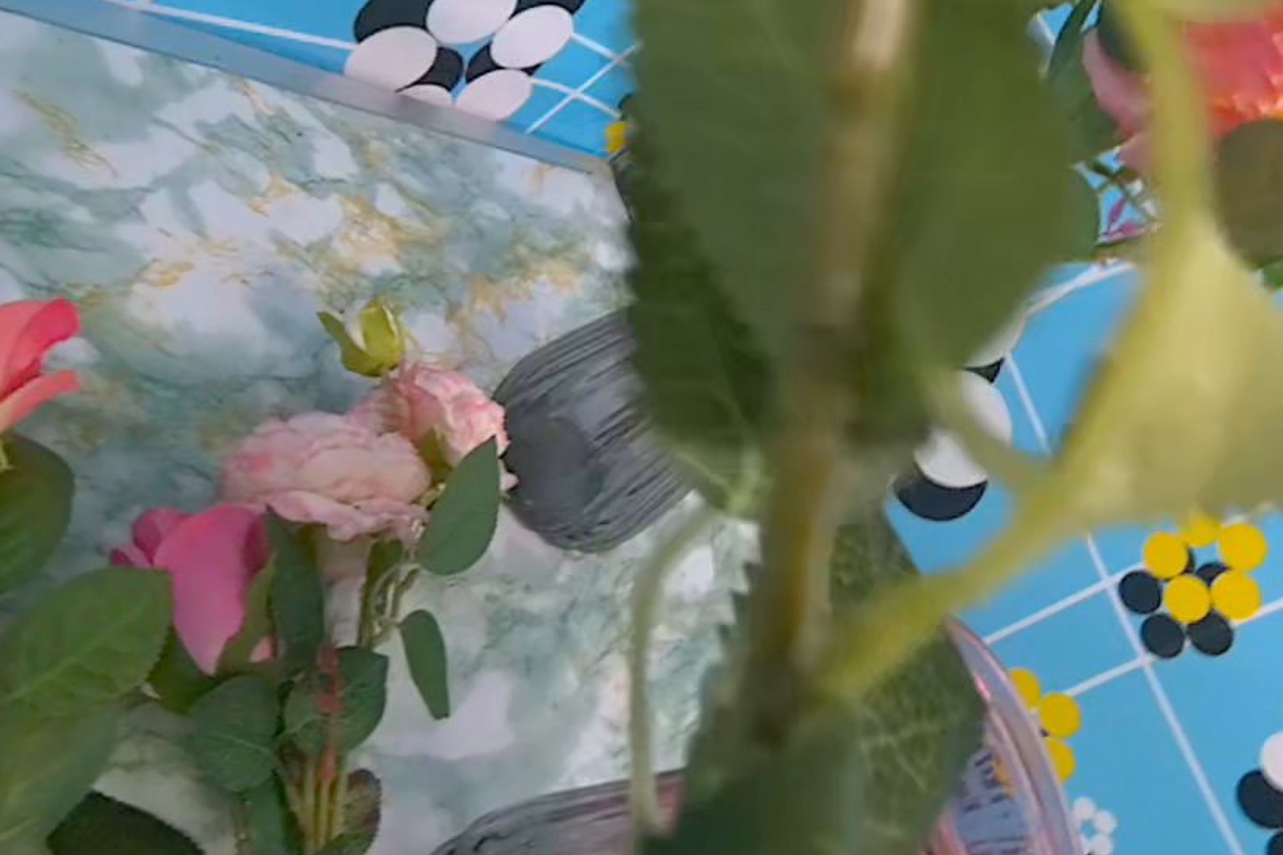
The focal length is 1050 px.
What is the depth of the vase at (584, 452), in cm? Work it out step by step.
Real span ≈ 10.3 cm
Edge pixels: (542, 345), (620, 541)
Span in pixels = √((620 - 542)² + (541 - 345)²) = 211 px
Distance from the camera = focal length · real span / span in pixels = 1050 · 10.3 / 211 = 51.3 cm
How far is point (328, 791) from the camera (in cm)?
35.2
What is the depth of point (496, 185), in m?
0.678
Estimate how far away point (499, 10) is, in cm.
65.1
